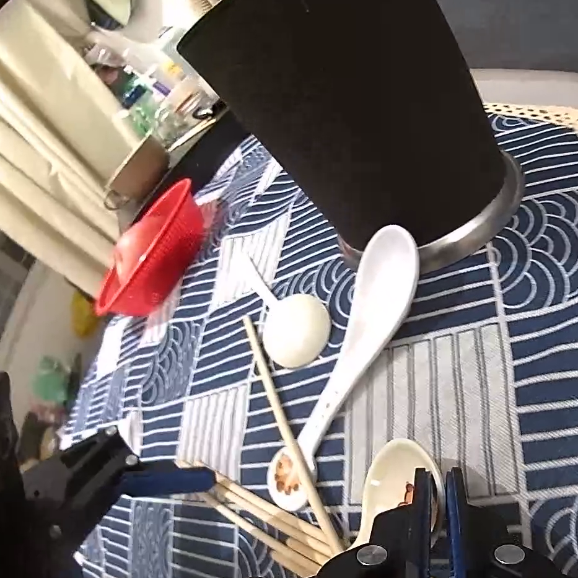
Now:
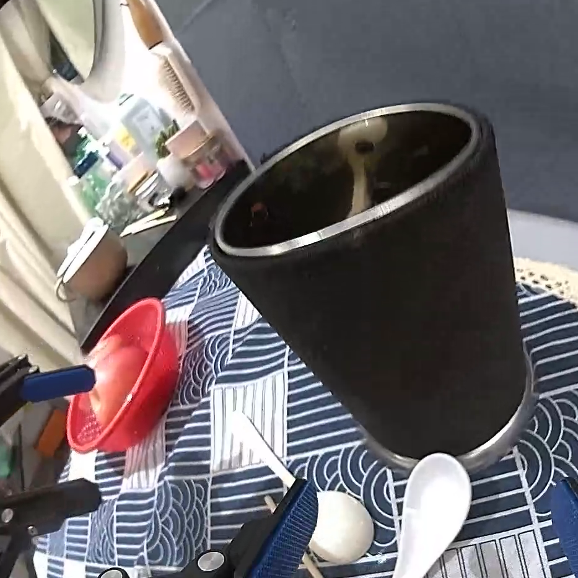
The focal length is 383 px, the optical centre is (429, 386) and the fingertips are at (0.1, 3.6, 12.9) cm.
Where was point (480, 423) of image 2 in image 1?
[447, 209]
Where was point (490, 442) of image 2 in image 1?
[458, 231]
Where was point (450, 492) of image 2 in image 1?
[397, 267]
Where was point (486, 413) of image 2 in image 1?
[454, 197]
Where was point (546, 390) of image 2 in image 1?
[531, 193]
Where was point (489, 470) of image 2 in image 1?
[457, 264]
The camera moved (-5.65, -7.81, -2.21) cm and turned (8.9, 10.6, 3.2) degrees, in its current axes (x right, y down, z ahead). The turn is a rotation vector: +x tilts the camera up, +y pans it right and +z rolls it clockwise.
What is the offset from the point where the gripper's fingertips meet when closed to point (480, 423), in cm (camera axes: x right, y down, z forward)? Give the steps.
Same point in image 1: (447, 209)
Lens distortion: too large to triangulate
Estimated depth ≈ 18.8 cm
Right of the camera = (x − centre x) × depth / focal length = (480 − 429) × 18.8 / 383 = 2.5 cm
Down from the camera = (y − centre y) × depth / focal length = (423 − 386) × 18.8 / 383 = 1.8 cm
From the fingertips = (right, down, depth) − fingertips = (2.5, 1.8, 18.8) − (0.1, 3.6, 12.9) = (2.4, -1.8, 5.9) cm
Between the fingers? no
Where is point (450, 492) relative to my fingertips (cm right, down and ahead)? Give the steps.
Same point in image 1: (397, 267)
Lens distortion: small
Without the rotation = (397, 267) rotated by (-8.9, -10.6, -3.2) degrees = (321, 331)
Shift in y = 331 − 492 = -161 px
Pixels from centre = 331 − 386 = -55 px
Depth = (focal length × move down − pixels from centre × move ahead) / shift = (383 × (-7.81) − (-55) × (-2.21)) / (-161) = (-2991.23 − 121.55) / (-161) = -3112.78 / (-161) = 19.3 cm
Right of the camera ≈ 1.1 cm
Down from the camera ≈ 5.5 cm
From the fingertips = (right, down, depth) − fingertips = (1.1, 5.5, 19.3) − (0.1, 3.6, 12.9) = (1.0, 1.9, 6.4) cm
Between the fingers? no
